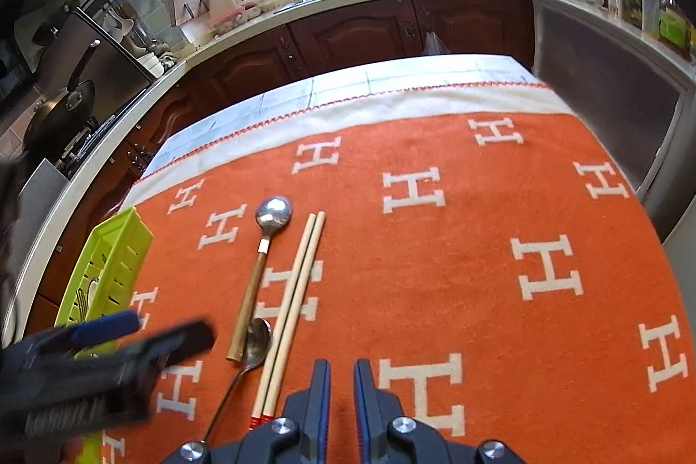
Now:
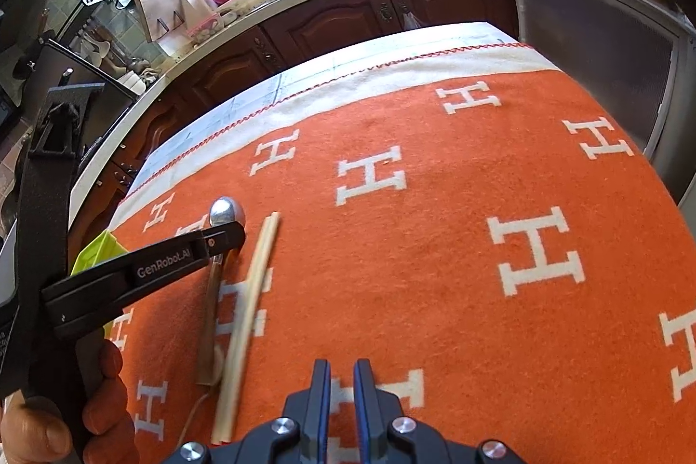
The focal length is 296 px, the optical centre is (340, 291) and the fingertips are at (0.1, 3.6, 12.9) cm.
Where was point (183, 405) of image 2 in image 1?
[221, 383]
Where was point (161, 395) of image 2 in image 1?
[193, 374]
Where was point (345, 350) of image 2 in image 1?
[395, 336]
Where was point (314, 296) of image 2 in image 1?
[365, 289]
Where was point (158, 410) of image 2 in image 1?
[189, 389]
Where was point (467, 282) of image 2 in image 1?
[495, 287]
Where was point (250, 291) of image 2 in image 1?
[298, 279]
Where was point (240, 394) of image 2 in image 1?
[286, 374]
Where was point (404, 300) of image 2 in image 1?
[446, 297]
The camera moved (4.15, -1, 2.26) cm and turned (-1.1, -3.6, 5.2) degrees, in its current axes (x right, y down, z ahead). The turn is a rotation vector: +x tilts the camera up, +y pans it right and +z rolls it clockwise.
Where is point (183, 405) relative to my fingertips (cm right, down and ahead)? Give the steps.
Same point in image 1: (221, 383)
Lens distortion: too large to triangulate
Depth by eye: about 16.7 cm
Right of the camera: about -10.5 cm
Down from the camera: about 7.6 cm
Offset = (right, down, depth) - fingertips = (-10.5, 7.6, 16.7) - (0.1, 3.6, 12.9) = (-10.6, 4.0, 3.8) cm
Would the fingertips close on that exact spot? no
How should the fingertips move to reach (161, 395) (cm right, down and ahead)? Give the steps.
Same point in image 1: (193, 374)
Lens distortion: too large to triangulate
Depth by eye: about 17.9 cm
Right of the camera: about -13.2 cm
Down from the camera: about 7.7 cm
Offset = (right, down, depth) - fingertips = (-13.2, 7.7, 17.9) - (0.1, 3.6, 12.9) = (-13.3, 4.1, 5.0) cm
Would the fingertips close on that exact spot? no
